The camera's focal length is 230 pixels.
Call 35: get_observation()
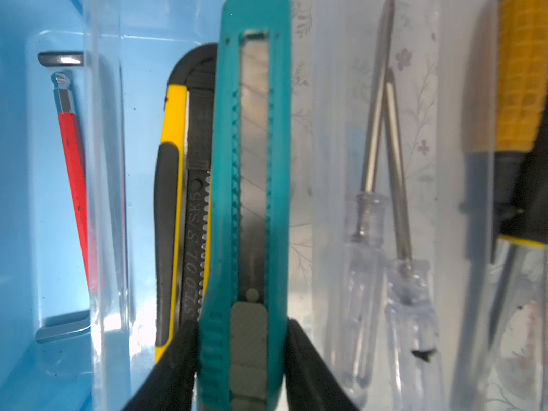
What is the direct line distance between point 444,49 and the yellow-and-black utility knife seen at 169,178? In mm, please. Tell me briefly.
Estimated: 282 millimetres.

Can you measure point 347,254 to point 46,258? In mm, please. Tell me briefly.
About 250 millimetres, straight-line.

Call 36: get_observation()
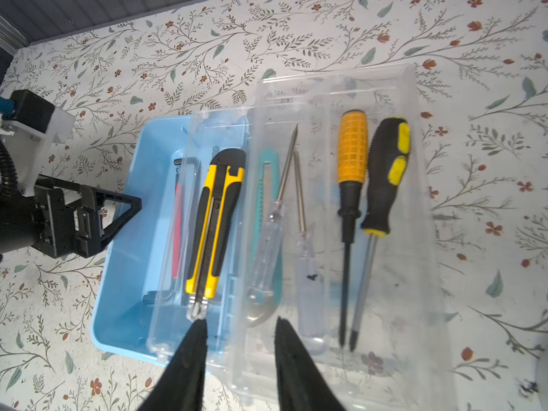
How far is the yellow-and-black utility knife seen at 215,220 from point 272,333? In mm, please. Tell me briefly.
Just about 118 millimetres.

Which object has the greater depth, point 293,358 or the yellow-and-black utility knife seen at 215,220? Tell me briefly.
The yellow-and-black utility knife seen at 215,220.

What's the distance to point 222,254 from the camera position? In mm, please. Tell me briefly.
About 217 millimetres from the camera.

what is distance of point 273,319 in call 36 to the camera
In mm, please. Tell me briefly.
Around 240 millimetres.

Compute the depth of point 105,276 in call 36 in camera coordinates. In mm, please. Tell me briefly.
It's about 229 millimetres away.

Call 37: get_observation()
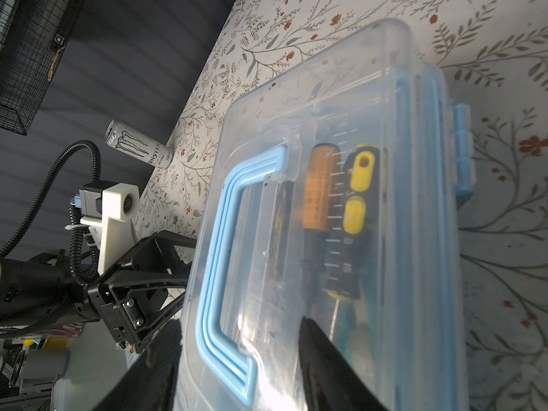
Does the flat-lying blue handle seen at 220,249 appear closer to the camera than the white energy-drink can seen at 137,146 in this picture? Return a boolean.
true

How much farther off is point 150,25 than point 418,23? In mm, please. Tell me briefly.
Roughly 264 millimetres farther from the camera.

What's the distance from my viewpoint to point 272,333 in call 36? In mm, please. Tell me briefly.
231 millimetres from the camera.

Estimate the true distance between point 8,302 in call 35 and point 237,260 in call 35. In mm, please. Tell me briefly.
Roughly 180 millimetres.

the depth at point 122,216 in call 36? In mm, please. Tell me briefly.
Its depth is about 248 millimetres.

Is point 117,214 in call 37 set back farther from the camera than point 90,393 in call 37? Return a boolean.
false

